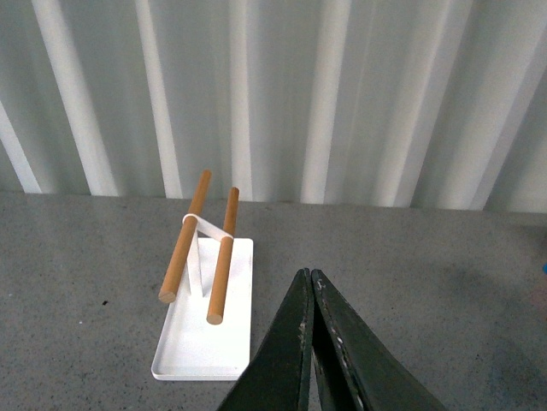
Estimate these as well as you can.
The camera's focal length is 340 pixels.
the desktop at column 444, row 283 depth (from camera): 520 mm
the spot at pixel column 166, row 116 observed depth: 595 mm
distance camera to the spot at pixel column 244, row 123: 606 mm
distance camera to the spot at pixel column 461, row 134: 654 mm
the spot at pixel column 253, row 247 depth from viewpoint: 568 mm
